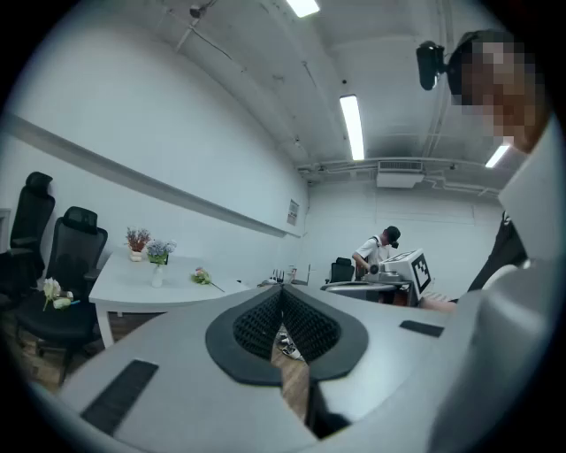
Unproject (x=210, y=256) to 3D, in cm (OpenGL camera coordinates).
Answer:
(-95.2, -44.0, -163.2)

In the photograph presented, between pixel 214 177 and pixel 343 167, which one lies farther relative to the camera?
pixel 343 167

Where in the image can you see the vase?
(157, 268)

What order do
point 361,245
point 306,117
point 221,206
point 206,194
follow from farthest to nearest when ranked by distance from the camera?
point 361,245 > point 306,117 > point 221,206 > point 206,194

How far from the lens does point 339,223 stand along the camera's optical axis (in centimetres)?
308.3

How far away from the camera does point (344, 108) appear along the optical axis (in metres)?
1.22

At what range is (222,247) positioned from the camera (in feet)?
5.90

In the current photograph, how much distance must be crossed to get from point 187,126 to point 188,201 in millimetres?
857

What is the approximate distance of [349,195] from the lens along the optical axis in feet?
10.22

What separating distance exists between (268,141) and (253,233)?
169.9cm

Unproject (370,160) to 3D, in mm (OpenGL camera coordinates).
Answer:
(1820, 1288, -2288)

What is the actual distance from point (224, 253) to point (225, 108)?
207.2 centimetres

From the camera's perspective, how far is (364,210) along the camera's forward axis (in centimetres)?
284.2

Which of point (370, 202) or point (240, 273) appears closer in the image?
point (240, 273)

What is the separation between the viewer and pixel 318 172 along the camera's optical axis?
309.0cm

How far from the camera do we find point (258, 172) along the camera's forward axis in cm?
208.7

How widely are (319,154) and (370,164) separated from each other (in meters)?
1.14

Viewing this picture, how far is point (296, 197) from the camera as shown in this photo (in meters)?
3.15
